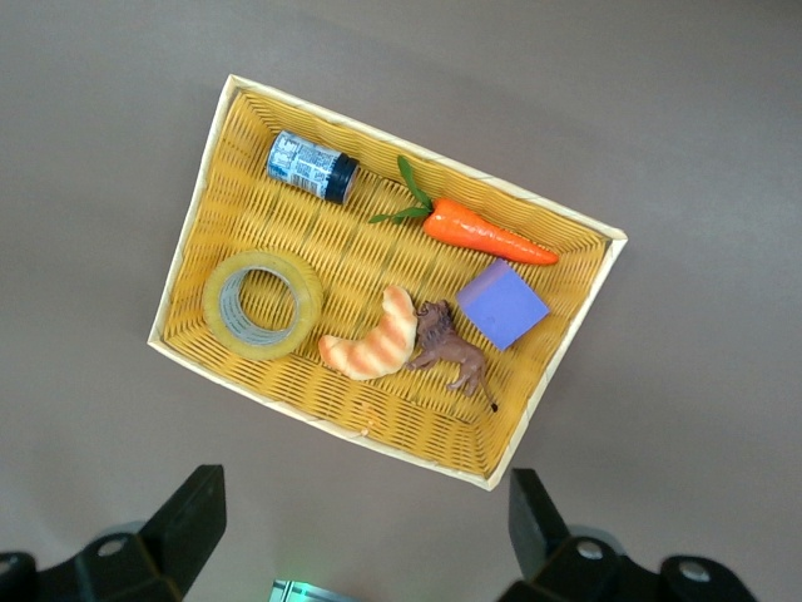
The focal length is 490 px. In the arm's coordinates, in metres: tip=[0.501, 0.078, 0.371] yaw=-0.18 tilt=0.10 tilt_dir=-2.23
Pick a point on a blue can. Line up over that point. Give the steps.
Blue can: at (321, 169)
Spot straight below the gripper: (405, 292)
Error right in the picture ≈ -0.076 m
Error up in the picture ≈ 0.122 m
Picture right, in the arm's axes = (cos(yaw), sin(yaw)) = (cos(-0.18), sin(-0.18)) = (0.984, -0.179)
Picture up, in the arm's axes = (-sin(yaw), cos(yaw)) = (0.179, 0.984)
Move = error right · picture right + error up · picture up = -0.076 · (0.984, -0.179) + 0.122 · (0.179, 0.984) = (-0.053, 0.134) m
Target = tip + move = (0.501, 0.078) + (-0.053, 0.134) = (0.448, 0.212) m
Length of the move = √((-0.053)² + 0.134²) = 0.144 m
Lined up already (within 0.02 m)? 0.144 ≥ 0.02, so no
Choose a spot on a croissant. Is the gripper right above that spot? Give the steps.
Croissant: at (377, 356)
Spot straight below the gripper: (405, 292)
Error right in the picture ≈ -0.028 m
Error up in the picture ≈ -0.064 m
Picture right, in the arm's axes = (cos(yaw), sin(yaw)) = (cos(-0.18), sin(-0.18)) = (0.984, -0.179)
Picture up, in the arm's axes = (-sin(yaw), cos(yaw)) = (0.179, 0.984)
Move = error right · picture right + error up · picture up = -0.028 · (0.984, -0.179) + (-0.064) · (0.179, 0.984) = (-0.039, -0.058) m
Target = tip + move = (0.501, 0.078) + (-0.039, -0.058) = (0.462, 0.020) m
Length of the move = √((-0.039)² + (-0.058)²) = 0.070 m
Lined up (within 0.02 m)? 0.070 ≥ 0.02, so no
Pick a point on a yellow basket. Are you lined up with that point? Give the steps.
Yellow basket: at (402, 414)
Spot straight below the gripper: (405, 292)
Error right in the picture ≈ -0.003 m
Error up in the picture ≈ -0.134 m
Picture right, in the arm's axes = (cos(yaw), sin(yaw)) = (cos(-0.18), sin(-0.18)) = (0.984, -0.179)
Picture up, in the arm's axes = (-sin(yaw), cos(yaw)) = (0.179, 0.984)
Move = error right · picture right + error up · picture up = -0.003 · (0.984, -0.179) + (-0.134) · (0.179, 0.984) = (-0.027, -0.131) m
Target = tip + move = (0.501, 0.078) + (-0.027, -0.131) = (0.474, -0.053) m
Length of the move = √((-0.027)² + (-0.131)²) = 0.134 m
Lined up (within 0.02 m)? 0.134 ≥ 0.02, so no
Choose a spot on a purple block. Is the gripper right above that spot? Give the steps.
Purple block: at (496, 301)
Spot straight below the gripper: (405, 292)
Error right in the picture ≈ 0.089 m
Error up in the picture ≈ -0.001 m
Picture right, in the arm's axes = (cos(yaw), sin(yaw)) = (cos(-0.18), sin(-0.18)) = (0.984, -0.179)
Picture up, in the arm's axes = (-sin(yaw), cos(yaw)) = (0.179, 0.984)
Move = error right · picture right + error up · picture up = 0.089 · (0.984, -0.179) + (-0.001) · (0.179, 0.984) = (0.087, -0.017) m
Target = tip + move = (0.501, 0.078) + (0.087, -0.017) = (0.588, 0.061) m
Length of the move = √(0.087² + (-0.017)²) = 0.089 m
Lined up (within 0.02 m)? 0.089 ≥ 0.02, so no
